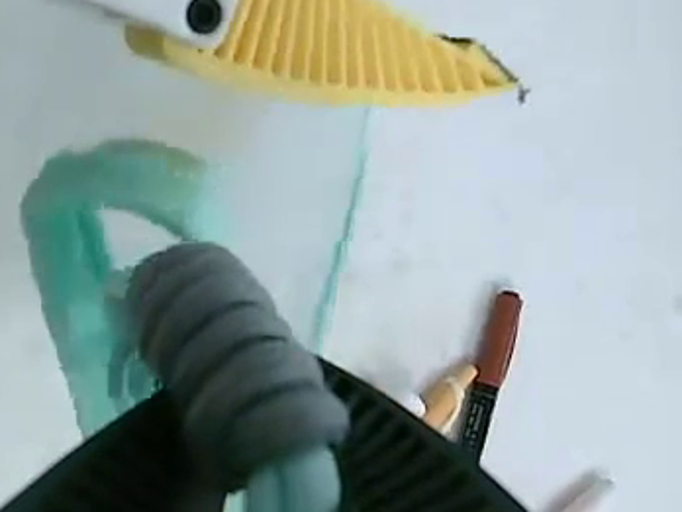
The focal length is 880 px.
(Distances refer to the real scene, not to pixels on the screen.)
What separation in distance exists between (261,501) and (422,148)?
0.906 ft

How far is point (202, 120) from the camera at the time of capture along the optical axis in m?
0.32

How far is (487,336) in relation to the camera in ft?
1.23

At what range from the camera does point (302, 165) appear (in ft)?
1.12

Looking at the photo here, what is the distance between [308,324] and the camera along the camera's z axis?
1.108ft

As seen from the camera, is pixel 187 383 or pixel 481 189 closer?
pixel 187 383

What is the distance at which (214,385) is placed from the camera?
0.355 ft

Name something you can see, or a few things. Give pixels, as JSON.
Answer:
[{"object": "mint-green pouch", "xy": [81, 248]}]

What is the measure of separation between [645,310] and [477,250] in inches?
3.91

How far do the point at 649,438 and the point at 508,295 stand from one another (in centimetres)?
10.5

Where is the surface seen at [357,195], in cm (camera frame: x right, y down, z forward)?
(0.7, -2.4, 35.1)

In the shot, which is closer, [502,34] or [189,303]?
[189,303]

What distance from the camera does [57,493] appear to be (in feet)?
0.32

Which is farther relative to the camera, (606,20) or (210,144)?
(606,20)

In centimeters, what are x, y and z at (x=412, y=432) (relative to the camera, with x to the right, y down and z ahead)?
(0.9, 2.2, 11.3)

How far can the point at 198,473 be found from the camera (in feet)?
0.35

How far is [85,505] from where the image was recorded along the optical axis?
0.10 m

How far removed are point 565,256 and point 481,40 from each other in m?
0.10
